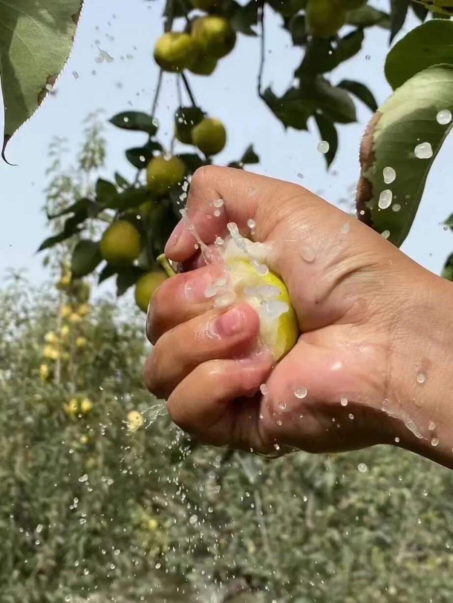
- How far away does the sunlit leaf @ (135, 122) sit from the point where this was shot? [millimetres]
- 992mm.
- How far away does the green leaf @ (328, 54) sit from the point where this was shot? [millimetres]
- 992mm.
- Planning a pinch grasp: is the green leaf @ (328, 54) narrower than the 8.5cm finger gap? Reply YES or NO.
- YES.
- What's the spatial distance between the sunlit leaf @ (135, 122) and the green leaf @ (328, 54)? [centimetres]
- 21.8cm.
